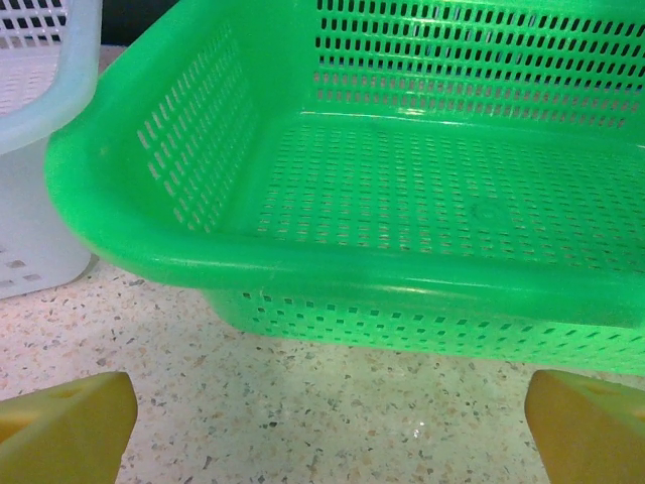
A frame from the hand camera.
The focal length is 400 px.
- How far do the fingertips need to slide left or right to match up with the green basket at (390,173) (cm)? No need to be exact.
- 4cm to the right to line up with the green basket at (390,173).
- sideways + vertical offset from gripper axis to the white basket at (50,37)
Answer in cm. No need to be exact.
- To line the gripper up with the white basket at (50,37) in its own frame, it should move 26cm to the left and 9cm up.
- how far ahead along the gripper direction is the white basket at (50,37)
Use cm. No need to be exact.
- Approximately 35cm.
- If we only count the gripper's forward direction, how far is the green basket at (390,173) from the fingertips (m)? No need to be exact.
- Roughly 0.19m ahead of the tips.
